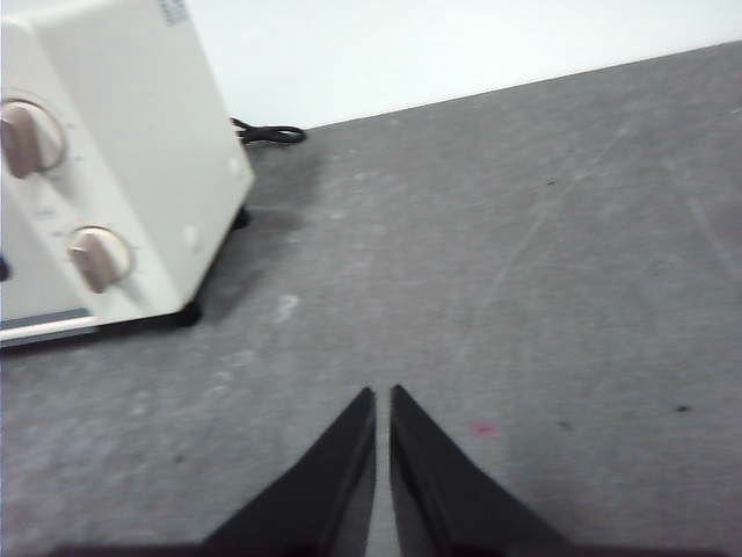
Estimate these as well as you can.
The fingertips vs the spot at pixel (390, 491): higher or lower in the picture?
higher
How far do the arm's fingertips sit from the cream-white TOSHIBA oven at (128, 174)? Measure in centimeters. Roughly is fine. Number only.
24
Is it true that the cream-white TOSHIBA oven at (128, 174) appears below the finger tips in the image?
no
